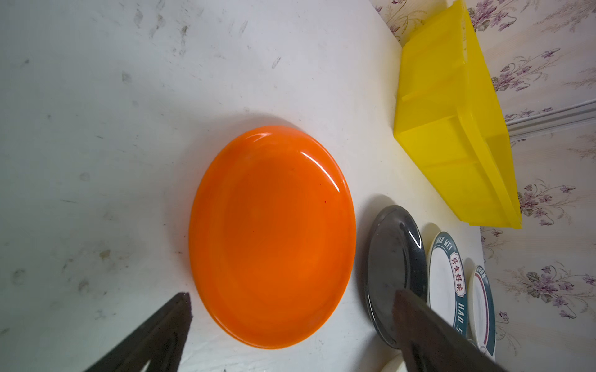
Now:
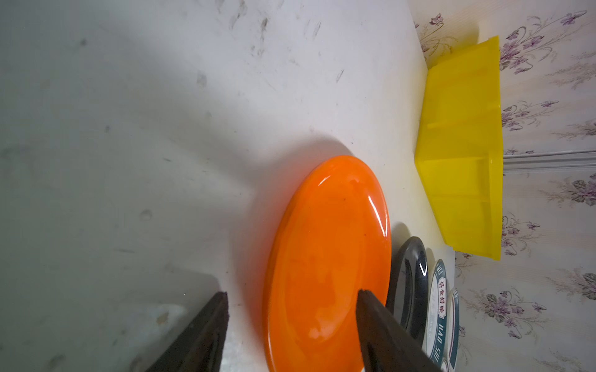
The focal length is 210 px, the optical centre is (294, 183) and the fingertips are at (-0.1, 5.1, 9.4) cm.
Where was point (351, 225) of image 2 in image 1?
[294, 186]
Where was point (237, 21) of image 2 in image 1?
[157, 32]
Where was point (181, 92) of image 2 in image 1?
[108, 88]
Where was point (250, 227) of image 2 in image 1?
[185, 190]
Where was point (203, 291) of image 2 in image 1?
[141, 238]
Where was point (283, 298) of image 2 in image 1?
[220, 248]
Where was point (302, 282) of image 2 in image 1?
[244, 238]
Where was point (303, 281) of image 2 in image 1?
[245, 237]
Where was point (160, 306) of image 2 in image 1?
[102, 244]
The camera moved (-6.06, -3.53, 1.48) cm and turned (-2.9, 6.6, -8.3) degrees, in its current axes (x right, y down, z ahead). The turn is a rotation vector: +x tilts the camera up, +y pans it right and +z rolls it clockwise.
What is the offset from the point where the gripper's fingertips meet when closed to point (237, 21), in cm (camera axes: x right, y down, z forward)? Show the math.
In image 1: (157, 32)
Lens distortion: small
Without the rotation = (157, 32) rotated by (2.9, -6.6, 8.3) degrees = (141, -21)
Shift in x = 141 - 237 = -96 px
Pixels from centre = 141 - 294 = -153 px
Depth = (focal length × move right - pixels from centre × move ahead) / shift = (210 × (-6.06) - (-153) × 1.48) / (-96) = (-1272.6 - (-226.44)) / (-96) = -1046.16 / (-96) = 10.9 cm
Right of the camera ≈ -2.9 cm
Down from the camera ≈ -7.9 cm
From the fingertips = (right, down, depth) - fingertips = (-2.9, -7.9, 10.9) - (-0.1, 5.1, 9.4) = (-2.8, -13.0, 1.5) cm
Between the fingers? no
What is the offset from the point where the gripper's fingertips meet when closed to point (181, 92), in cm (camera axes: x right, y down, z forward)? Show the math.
In image 1: (108, 88)
Lens distortion: small
Without the rotation = (108, 88) rotated by (2.9, -6.6, 8.3) degrees = (73, 31)
Shift in x = 73 - 181 = -108 px
Pixels from centre = 73 - 294 = -221 px
Depth = (focal length × move right - pixels from centre × move ahead) / shift = (210 × (-6.06) - (-221) × 1.48) / (-108) = (-1272.6 - (-327.08)) / (-108) = -945.52 / (-108) = 8.8 cm
Right of the camera ≈ -4.7 cm
Down from the camera ≈ -3.5 cm
From the fingertips = (right, down, depth) - fingertips = (-4.7, -3.5, 8.8) - (-0.1, 5.1, 9.4) = (-4.6, -8.6, -0.6) cm
Between the fingers? no
